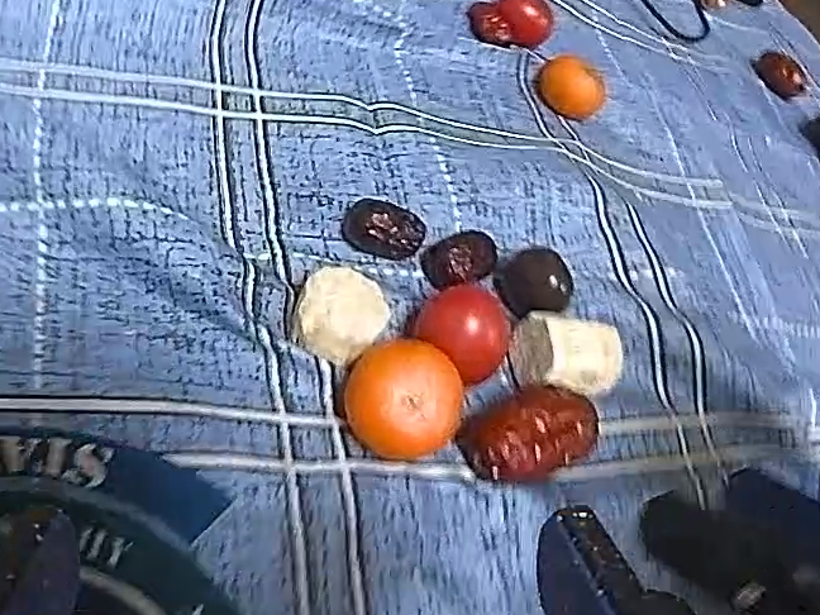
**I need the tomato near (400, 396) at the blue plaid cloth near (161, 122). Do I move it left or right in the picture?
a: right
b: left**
b

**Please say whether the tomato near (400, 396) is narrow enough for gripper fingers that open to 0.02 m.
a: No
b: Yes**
a

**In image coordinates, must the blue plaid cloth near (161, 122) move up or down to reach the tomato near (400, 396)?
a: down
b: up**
a

